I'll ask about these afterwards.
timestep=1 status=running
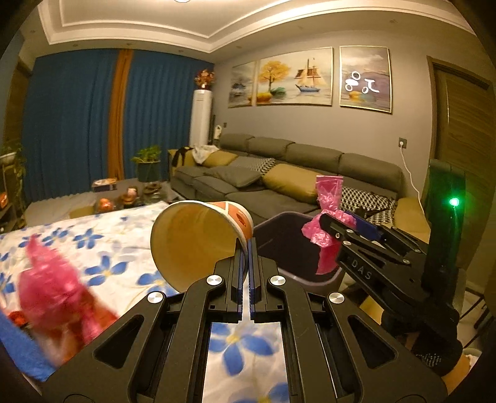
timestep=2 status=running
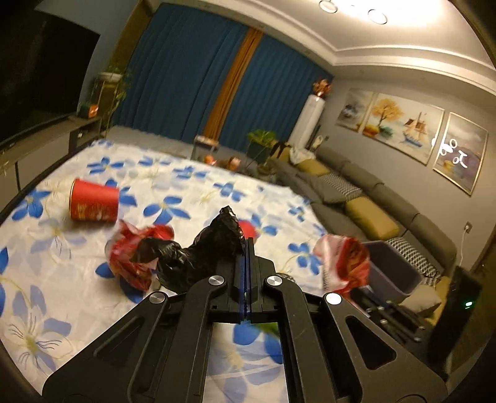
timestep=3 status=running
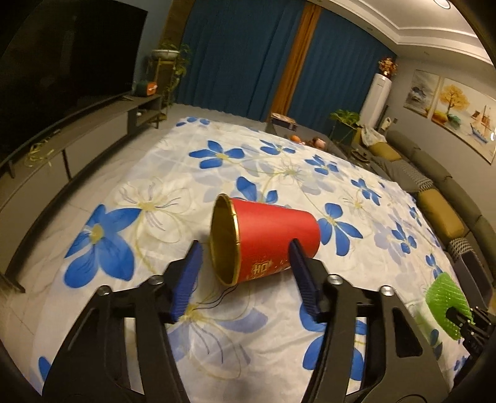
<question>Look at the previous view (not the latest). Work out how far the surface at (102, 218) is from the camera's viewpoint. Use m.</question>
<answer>About 0.23 m.</answer>
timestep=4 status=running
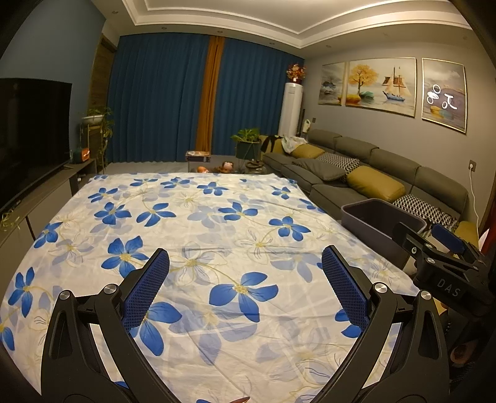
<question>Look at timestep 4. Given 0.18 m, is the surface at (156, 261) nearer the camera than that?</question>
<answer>Yep.</answer>
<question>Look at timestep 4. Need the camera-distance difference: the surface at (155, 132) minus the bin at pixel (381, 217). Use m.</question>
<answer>About 2.34 m.</answer>
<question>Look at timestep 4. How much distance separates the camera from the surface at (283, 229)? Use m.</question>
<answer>About 0.43 m.</answer>
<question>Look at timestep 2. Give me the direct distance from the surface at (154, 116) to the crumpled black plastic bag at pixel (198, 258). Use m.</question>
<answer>About 3.31 m.</answer>
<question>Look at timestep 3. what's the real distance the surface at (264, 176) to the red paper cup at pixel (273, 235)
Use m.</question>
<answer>About 0.18 m.</answer>
